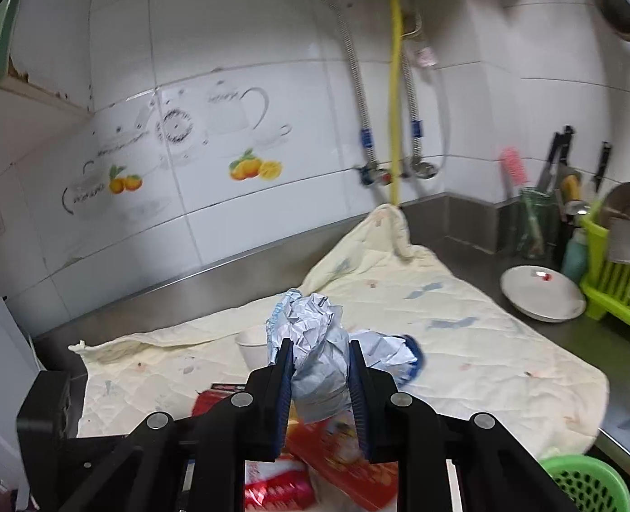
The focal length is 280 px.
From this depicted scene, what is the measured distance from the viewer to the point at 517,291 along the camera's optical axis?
1.385 ft

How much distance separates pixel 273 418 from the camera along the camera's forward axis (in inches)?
2.71

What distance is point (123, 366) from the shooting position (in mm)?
417

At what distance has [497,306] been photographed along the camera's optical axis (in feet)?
1.337

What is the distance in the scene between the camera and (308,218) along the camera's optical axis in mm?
568

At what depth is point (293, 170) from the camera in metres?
0.522

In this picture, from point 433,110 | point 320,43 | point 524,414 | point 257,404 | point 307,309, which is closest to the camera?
point 257,404

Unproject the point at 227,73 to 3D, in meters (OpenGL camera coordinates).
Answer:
(-0.156, 0.332, -0.406)

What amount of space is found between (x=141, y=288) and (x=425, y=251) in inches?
23.03

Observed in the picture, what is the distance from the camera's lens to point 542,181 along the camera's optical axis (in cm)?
57.8

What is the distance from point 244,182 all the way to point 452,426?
49.6 centimetres

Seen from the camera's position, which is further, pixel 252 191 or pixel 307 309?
pixel 252 191

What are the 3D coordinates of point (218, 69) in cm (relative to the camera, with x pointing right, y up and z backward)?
(-17.0, 33.7, -39.7)

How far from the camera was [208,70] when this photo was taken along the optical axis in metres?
0.389

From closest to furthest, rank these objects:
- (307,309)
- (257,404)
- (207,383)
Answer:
(257,404)
(307,309)
(207,383)

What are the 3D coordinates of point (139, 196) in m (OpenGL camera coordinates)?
(-0.307, 0.111, -0.414)

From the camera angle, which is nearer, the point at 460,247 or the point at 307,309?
the point at 307,309

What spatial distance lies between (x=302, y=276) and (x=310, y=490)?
43.5 centimetres

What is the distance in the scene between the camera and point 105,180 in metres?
0.374

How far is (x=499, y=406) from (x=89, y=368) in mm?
715

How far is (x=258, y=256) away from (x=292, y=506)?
429mm

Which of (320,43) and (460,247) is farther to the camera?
(460,247)

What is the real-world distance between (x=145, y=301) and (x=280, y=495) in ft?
1.390
